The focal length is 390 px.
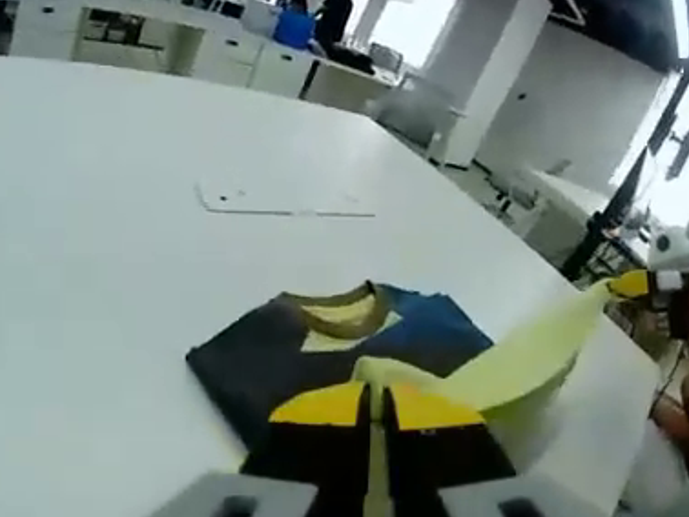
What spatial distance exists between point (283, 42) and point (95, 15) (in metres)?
2.776

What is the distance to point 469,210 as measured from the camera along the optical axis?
88.3 centimetres

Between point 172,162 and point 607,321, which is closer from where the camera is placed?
point 172,162

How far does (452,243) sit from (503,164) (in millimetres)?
4691

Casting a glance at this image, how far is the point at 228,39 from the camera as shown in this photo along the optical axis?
194.7cm

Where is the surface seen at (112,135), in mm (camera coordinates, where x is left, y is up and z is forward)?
(373, 184, 507)

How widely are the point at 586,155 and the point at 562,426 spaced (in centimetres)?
470.6

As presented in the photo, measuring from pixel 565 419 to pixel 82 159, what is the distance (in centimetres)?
71.6

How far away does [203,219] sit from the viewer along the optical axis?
1.472 feet

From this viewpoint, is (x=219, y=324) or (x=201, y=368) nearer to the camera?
(x=201, y=368)

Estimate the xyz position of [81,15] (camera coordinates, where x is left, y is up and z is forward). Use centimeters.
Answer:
(144.6, 122.9, 137.1)

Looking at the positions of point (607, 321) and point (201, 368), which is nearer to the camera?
point (201, 368)

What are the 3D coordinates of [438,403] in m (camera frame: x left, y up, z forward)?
(-0.027, -0.043, 0.104)

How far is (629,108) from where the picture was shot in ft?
11.385

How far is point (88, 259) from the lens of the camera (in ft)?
1.037

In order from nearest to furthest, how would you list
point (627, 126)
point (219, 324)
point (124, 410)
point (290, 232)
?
point (124, 410), point (219, 324), point (290, 232), point (627, 126)

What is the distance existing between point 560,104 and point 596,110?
505 millimetres

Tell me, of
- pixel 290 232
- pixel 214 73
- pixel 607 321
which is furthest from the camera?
pixel 214 73

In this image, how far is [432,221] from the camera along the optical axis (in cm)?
73.2

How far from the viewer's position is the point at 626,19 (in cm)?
280.6

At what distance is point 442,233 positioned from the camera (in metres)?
0.696

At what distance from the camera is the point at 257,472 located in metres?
0.071

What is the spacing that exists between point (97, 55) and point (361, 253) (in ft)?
13.437
